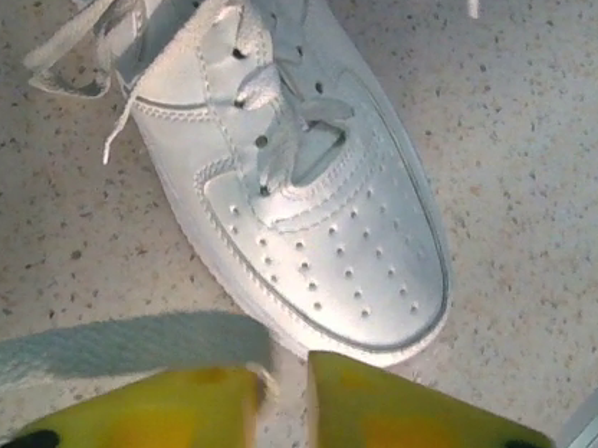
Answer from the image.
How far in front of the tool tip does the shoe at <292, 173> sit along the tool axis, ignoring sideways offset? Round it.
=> Looking down the gripper's axis, the fingertips are behind the shoe at <292, 173> by 8cm.
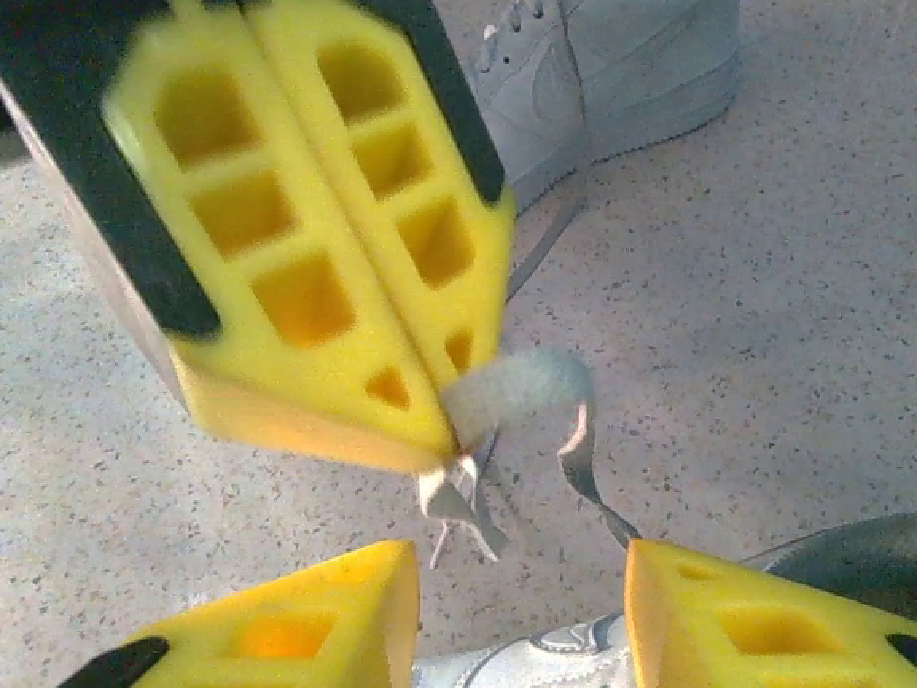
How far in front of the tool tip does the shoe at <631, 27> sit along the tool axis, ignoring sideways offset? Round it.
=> Looking down the gripper's axis, the fingertips are behind the shoe at <631, 27> by 28cm.
